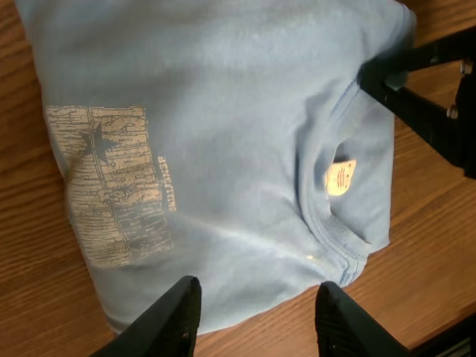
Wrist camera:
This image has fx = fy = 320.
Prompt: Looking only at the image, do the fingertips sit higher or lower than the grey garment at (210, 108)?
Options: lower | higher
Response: lower

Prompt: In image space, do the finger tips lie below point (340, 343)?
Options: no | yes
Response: no

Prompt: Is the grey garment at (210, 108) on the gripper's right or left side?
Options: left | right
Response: left

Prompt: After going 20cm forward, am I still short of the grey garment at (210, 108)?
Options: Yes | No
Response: No

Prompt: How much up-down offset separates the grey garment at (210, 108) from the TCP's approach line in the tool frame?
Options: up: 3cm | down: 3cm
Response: up: 3cm

